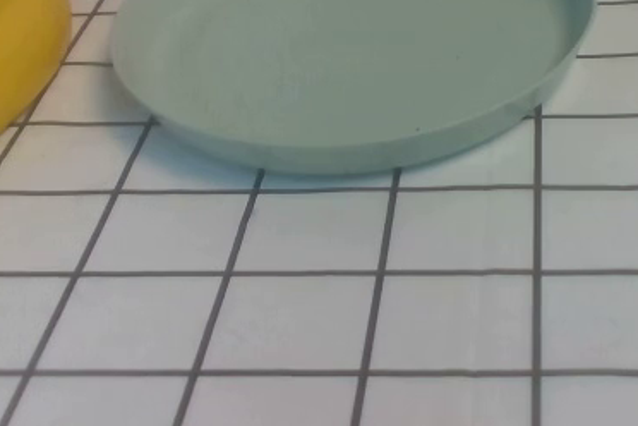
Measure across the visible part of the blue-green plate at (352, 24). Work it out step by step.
Actual span ≈ 18.2 cm
Edge pixels: (110, 54), (592, 17)
Span in the image = √((592 − 110)² + (54 − 17)²) = 483 px
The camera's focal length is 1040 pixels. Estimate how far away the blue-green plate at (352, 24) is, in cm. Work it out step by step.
Distance = focal length × actual span ÷ span in the image = 1040 × 18.2 ÷ 483 = 39.2 cm
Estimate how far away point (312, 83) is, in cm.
39.5
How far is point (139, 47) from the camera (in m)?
0.406
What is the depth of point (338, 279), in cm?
31.7
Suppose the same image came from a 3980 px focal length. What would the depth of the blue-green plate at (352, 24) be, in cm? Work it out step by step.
Distance = focal length × actual span ÷ span in the image = 3980 × 18.2 ÷ 483 = 150.0 cm
